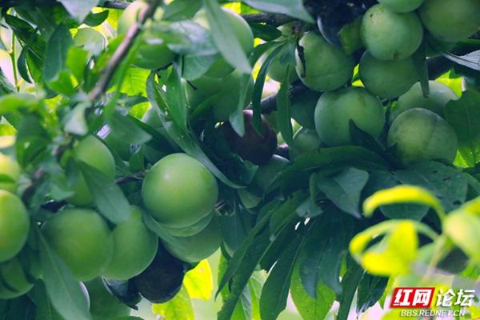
Give the depth of the green leaf at [180, 133] relative to the camera. I need it in inches. Round it. Number only.
Answer: 21
Give the depth of the unripe green fruit at [179, 190] relative to the camera. I need it in inches. Round it. Number only.
Answer: 21
Give the depth of the point at [423, 1] relative to the camera. I need it in inches. Round it. Number only.
Answer: 21
Give the depth of the point at [33, 186] relative to the camera. I need it in inches. Round it. Number only.
Answer: 18
